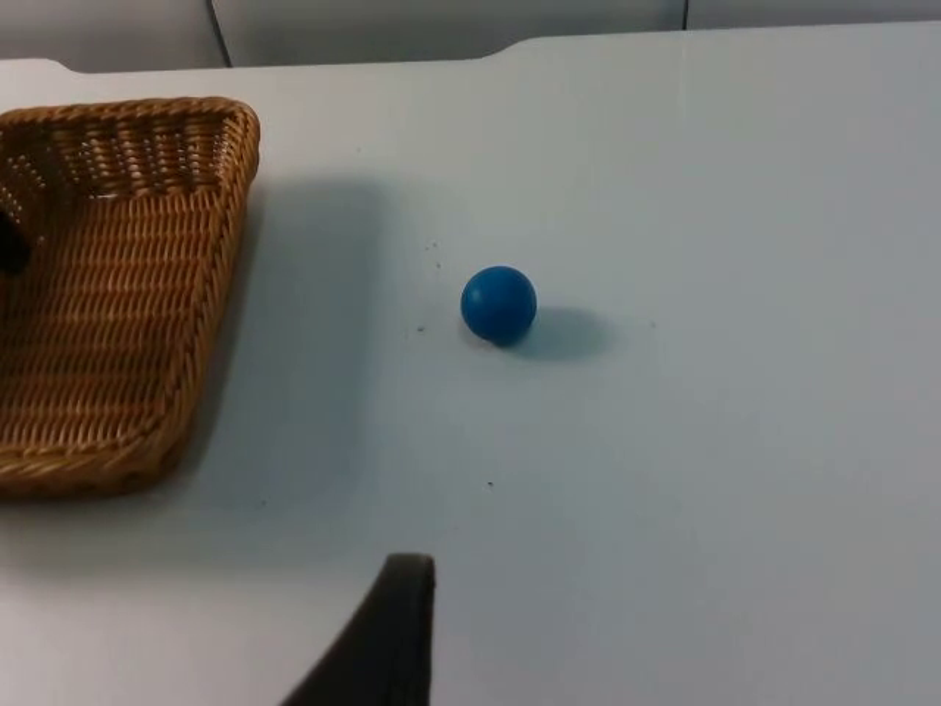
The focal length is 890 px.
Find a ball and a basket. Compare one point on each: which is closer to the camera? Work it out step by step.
Ball: at (499, 303), depth ≈ 50.5 cm
Basket: at (221, 134), depth ≈ 62.1 cm
Compare the depths: 50.5 < 62.1
Answer: ball
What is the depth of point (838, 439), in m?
0.471
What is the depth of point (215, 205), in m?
0.624
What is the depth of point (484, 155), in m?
0.662
